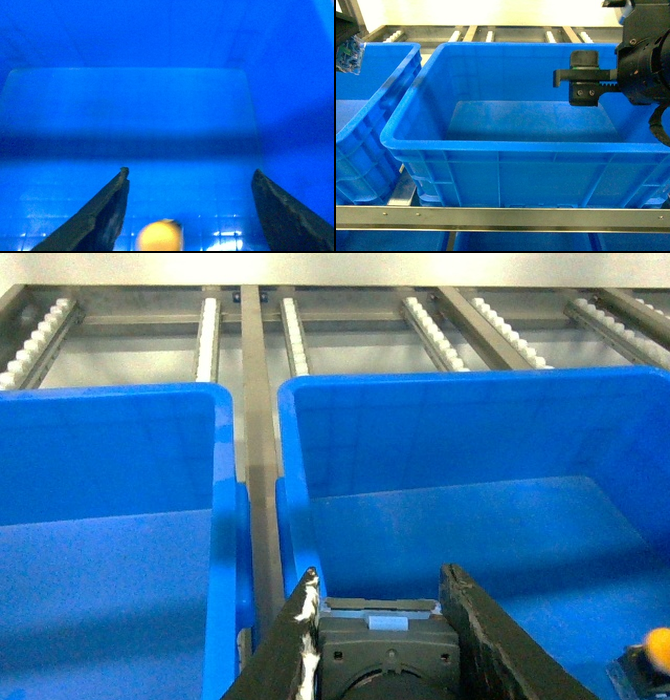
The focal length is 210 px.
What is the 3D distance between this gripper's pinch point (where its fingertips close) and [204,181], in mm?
195

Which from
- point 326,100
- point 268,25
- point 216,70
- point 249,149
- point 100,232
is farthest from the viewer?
point 216,70

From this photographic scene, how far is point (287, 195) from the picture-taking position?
0.267 feet

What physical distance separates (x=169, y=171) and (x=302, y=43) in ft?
0.709

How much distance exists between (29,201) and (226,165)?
26.9cm

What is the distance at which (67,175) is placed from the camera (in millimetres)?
286

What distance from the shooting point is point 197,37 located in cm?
29.8

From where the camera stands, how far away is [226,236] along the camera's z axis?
10.07 inches

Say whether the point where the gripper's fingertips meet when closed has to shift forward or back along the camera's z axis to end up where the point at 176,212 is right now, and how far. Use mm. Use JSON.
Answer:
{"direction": "forward", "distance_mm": 167}

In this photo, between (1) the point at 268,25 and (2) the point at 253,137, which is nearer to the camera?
(1) the point at 268,25

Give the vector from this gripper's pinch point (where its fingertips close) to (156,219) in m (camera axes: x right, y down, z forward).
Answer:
(-0.027, 0.092, 0.163)

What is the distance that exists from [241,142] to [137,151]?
0.508ft

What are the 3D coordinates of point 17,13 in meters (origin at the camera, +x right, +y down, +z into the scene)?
(-0.195, -0.147, 0.264)

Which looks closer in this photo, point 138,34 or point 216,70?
point 138,34

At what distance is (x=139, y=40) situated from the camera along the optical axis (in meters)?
0.303

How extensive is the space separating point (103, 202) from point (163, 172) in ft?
0.723

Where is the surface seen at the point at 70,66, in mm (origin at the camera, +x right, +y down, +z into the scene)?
(-172, -106, 355)

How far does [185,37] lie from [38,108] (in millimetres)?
255

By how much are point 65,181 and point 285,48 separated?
324mm

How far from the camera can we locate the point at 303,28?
208mm

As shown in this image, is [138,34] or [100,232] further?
[138,34]

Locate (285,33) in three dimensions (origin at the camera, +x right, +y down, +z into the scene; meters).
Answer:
(0.133, -0.111, 0.239)

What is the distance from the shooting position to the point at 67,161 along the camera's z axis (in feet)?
0.968

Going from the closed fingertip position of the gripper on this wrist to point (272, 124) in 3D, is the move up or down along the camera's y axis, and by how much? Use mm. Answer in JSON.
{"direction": "up", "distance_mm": 29}

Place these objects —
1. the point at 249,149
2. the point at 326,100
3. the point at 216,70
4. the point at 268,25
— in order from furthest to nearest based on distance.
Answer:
the point at 216,70 → the point at 249,149 → the point at 268,25 → the point at 326,100

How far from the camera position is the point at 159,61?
34.4 centimetres

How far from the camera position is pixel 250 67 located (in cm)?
33.8
